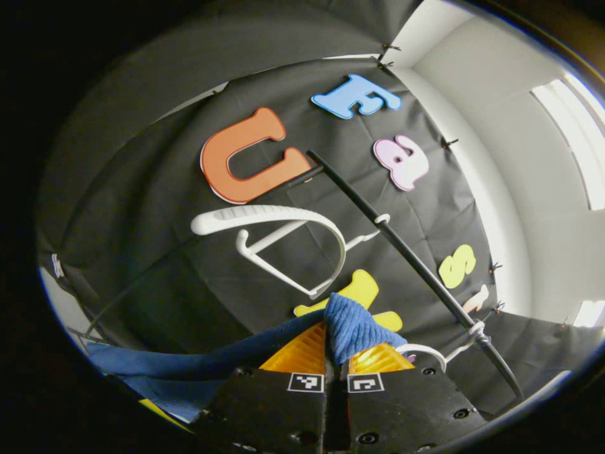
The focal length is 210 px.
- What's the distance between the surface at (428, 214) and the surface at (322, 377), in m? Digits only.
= 0.714
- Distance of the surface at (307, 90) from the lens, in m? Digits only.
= 0.535
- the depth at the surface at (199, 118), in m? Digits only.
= 0.473
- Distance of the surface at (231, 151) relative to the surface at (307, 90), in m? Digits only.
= 0.346
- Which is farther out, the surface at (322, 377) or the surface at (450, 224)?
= surface at (450, 224)
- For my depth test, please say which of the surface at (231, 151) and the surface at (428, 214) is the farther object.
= surface at (428, 214)
